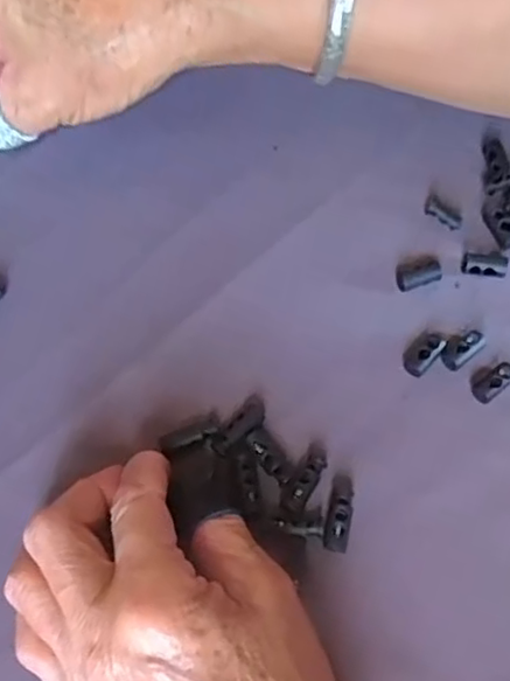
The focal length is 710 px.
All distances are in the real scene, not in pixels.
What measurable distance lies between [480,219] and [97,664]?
0.249 metres

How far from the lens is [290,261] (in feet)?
1.076

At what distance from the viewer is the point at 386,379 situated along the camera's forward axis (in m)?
0.303

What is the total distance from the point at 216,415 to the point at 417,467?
0.276 ft

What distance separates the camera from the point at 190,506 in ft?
0.864

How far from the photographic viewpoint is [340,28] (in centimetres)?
28.3

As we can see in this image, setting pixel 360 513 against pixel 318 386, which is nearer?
pixel 360 513

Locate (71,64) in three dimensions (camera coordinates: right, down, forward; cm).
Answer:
(-7.1, -10.5, 29.0)

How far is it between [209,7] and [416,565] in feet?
0.732

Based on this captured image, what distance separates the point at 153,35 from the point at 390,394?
16.7 cm

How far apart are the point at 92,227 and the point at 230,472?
0.442 ft

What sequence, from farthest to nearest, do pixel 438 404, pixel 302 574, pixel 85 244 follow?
pixel 85 244, pixel 438 404, pixel 302 574

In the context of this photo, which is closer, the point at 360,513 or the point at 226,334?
the point at 360,513

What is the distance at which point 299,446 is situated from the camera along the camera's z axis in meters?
0.289

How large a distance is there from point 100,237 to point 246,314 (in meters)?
0.077

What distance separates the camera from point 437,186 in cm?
34.2

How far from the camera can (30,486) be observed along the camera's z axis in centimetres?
27.8

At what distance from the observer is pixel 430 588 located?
0.873 feet

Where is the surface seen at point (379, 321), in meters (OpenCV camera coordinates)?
(0.054, -0.007, 0.315)

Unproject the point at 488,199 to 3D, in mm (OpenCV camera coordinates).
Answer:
(107, -63, 341)

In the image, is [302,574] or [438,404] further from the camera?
[438,404]

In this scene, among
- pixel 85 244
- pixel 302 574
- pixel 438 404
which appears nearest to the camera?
pixel 302 574

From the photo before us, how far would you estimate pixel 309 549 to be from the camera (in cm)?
26.7
